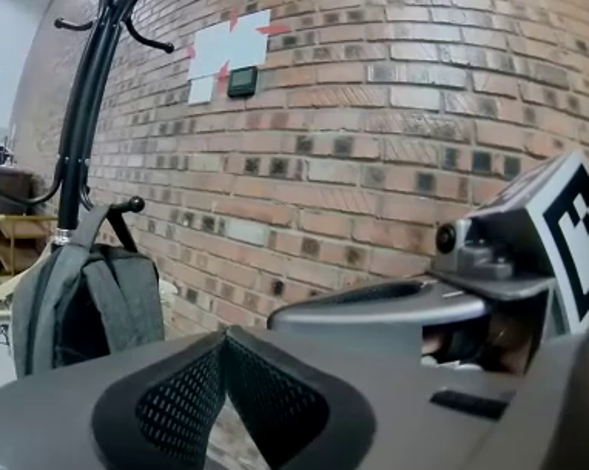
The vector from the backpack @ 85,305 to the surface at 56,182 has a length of 19.7 centimetres.
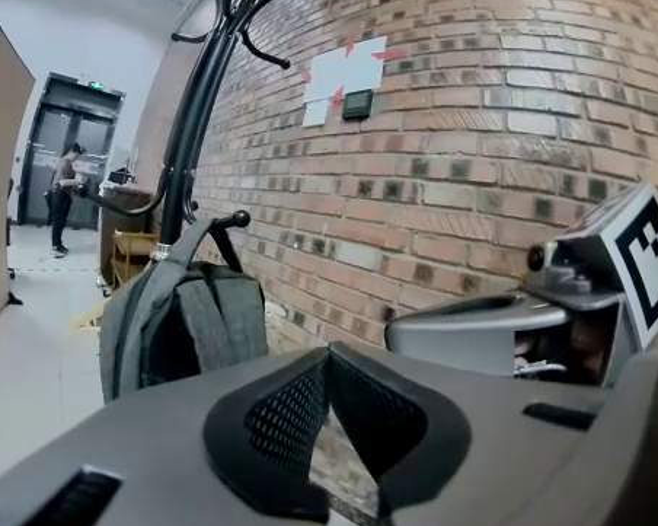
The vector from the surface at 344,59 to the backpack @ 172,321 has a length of 82.7 centimetres.
